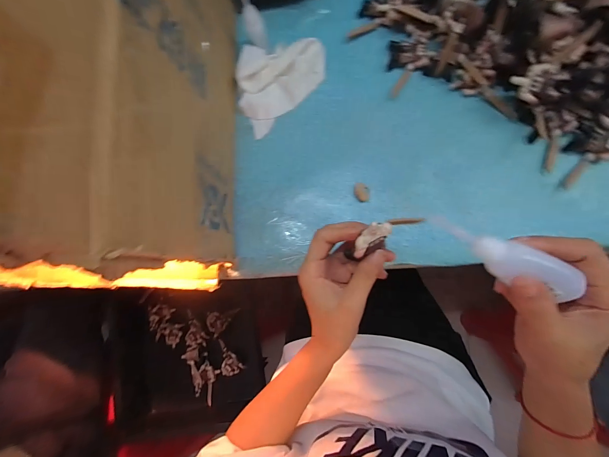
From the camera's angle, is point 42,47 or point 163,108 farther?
point 163,108

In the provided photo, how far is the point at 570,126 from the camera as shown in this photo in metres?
0.334

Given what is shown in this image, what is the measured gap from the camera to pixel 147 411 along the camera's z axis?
0.655 metres

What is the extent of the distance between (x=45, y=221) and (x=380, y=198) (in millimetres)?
312

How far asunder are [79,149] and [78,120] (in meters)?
0.015

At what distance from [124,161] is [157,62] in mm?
93

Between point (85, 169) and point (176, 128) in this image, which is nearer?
point (85, 169)

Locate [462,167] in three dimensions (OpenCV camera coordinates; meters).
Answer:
(0.193, -0.075, 0.360)

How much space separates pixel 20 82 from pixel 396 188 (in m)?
0.331

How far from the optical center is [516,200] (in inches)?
13.76

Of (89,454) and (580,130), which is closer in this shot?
(580,130)

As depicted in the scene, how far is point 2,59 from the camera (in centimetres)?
12.1

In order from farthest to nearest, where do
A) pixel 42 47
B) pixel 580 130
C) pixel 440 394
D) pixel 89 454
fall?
pixel 89 454 → pixel 440 394 → pixel 580 130 → pixel 42 47

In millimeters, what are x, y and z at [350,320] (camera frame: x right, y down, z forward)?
(38, 77, 245)

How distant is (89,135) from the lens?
158 millimetres

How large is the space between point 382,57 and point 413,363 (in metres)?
0.447

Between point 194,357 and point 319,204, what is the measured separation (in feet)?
1.656

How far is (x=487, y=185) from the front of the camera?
35.6 cm

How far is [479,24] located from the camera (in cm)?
32.2

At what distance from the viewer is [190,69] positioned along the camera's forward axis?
0.272 metres

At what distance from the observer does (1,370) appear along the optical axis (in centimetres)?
56.0

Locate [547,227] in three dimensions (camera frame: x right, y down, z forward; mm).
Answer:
(281, -1, 341)

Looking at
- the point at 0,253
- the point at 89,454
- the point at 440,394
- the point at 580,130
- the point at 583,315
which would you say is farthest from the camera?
the point at 89,454
